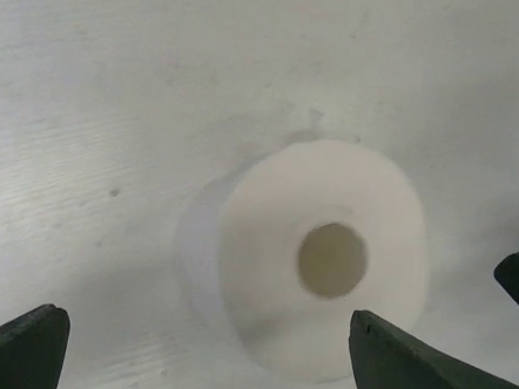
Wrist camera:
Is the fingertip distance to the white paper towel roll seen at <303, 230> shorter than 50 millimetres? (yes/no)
no

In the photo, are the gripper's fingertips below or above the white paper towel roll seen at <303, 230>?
below

